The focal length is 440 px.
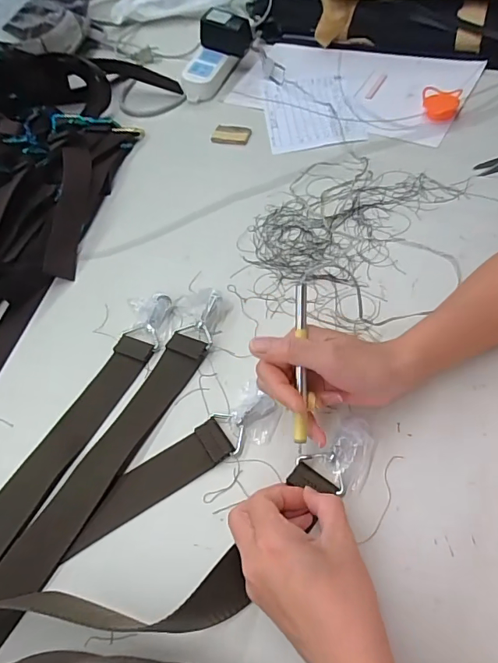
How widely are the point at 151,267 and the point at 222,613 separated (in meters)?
0.371

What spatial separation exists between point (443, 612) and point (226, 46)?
882 millimetres

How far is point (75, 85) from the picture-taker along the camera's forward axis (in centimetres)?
81.3

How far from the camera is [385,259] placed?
1.613ft

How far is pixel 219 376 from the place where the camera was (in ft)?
1.429

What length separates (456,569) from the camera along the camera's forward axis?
0.958ft

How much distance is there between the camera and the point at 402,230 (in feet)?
1.689

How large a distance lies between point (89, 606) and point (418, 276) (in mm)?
423

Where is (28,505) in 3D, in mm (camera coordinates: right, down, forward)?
(-185, 151, 388)

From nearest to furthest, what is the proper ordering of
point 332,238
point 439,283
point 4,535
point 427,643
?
1. point 427,643
2. point 4,535
3. point 439,283
4. point 332,238

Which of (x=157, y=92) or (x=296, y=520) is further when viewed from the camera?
(x=157, y=92)

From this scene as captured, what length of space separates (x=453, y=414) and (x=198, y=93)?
0.659m

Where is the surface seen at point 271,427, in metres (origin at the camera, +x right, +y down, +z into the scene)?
(0.022, 0.087, 0.384)

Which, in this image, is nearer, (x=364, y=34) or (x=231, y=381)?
(x=231, y=381)

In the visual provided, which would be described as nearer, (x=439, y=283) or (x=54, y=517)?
(x=54, y=517)

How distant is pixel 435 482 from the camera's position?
1.096ft

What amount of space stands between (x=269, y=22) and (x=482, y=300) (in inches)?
29.69

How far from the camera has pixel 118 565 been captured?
1.116ft

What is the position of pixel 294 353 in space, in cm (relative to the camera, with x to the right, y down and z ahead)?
(3.6, 1.8, 32.3)

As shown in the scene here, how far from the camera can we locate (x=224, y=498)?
0.361 metres

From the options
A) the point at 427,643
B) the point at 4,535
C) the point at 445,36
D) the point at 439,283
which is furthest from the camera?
the point at 445,36

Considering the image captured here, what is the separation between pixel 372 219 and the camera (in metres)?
0.536

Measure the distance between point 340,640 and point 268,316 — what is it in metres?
0.312
